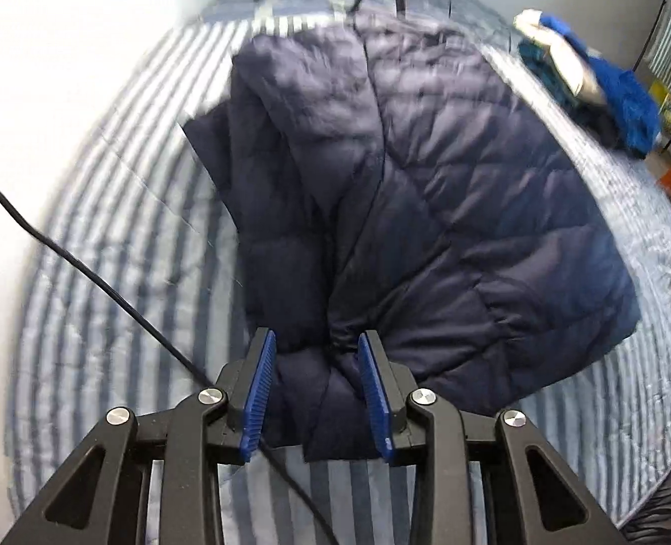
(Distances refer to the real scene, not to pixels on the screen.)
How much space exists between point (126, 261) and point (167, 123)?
0.525 feet

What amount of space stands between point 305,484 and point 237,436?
0.384 ft

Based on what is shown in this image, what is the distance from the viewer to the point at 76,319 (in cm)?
16.6

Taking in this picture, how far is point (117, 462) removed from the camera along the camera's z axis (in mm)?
46

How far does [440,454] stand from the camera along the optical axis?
0.06 meters

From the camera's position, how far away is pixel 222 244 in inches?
8.08

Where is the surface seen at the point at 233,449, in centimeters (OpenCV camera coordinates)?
(-2.3, 4.2, 6.1)

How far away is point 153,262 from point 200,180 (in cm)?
7.9

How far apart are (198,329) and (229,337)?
0.070ft

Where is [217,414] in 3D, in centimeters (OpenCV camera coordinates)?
(-3.0, 3.7, 6.9)

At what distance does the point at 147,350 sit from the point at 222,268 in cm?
7.5

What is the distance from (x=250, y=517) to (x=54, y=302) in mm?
209

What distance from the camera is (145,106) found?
0.873 feet

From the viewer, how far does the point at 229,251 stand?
204 millimetres

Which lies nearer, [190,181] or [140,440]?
[140,440]

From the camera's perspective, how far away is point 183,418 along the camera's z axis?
64 millimetres

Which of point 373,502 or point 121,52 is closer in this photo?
point 373,502

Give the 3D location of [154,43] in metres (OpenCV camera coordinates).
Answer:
(-0.290, -0.374, 0.337)

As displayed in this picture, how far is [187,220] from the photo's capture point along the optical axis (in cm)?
20.9

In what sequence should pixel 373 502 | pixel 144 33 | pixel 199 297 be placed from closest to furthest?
pixel 373 502, pixel 199 297, pixel 144 33

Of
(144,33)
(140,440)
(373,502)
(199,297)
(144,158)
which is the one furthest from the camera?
(144,33)

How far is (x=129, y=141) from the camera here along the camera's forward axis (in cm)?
23.9

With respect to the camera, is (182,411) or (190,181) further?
(190,181)
